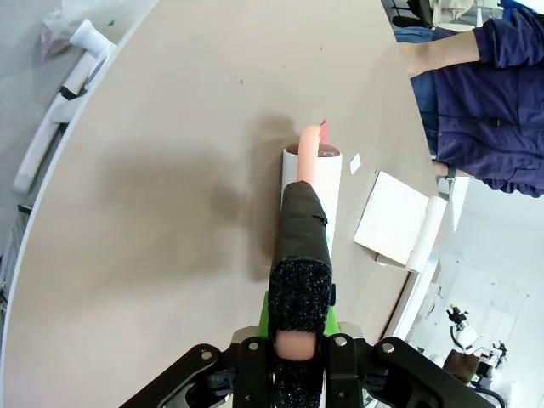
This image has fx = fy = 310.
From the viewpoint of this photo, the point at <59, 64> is 0.56 metres away.
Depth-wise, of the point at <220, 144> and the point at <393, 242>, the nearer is the point at <220, 144>.
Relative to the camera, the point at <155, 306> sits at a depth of 0.18 metres.
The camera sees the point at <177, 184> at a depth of 0.17 metres.
